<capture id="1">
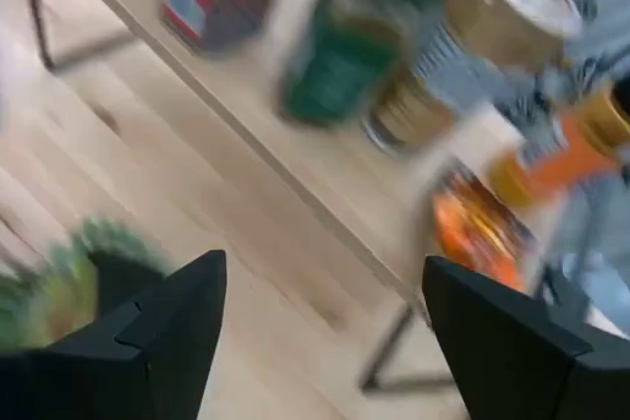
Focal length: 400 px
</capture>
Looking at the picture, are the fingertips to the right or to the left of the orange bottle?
left
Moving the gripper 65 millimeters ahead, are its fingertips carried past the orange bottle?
no
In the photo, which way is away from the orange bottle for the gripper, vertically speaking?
down
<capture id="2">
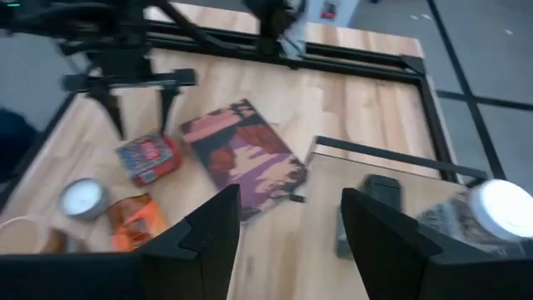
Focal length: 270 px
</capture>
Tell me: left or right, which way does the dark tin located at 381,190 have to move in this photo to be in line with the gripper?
left
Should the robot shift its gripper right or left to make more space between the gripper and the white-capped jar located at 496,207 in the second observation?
left
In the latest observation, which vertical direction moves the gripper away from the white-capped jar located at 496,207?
up
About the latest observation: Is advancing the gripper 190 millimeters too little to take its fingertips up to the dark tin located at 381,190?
no
